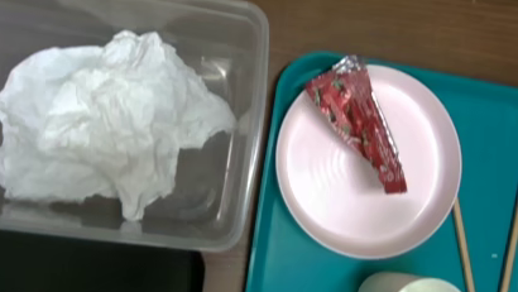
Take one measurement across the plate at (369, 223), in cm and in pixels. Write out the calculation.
Actual span ≈ 18.1 cm
Edge pixels: (284, 200), (455, 131)
Span in the image = sqrt((455 - 284)^2 + (200 - 131)^2) = 184 px
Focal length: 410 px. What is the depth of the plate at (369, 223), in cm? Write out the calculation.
Depth = focal length * actual span / span in the image = 410 * 18.1 / 184 = 40.3 cm
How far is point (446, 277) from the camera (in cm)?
41.6
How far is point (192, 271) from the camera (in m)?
0.385
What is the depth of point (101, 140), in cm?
35.5
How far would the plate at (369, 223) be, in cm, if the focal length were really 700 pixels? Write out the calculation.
Depth = focal length * actual span / span in the image = 700 * 18.1 / 184 = 68.9 cm
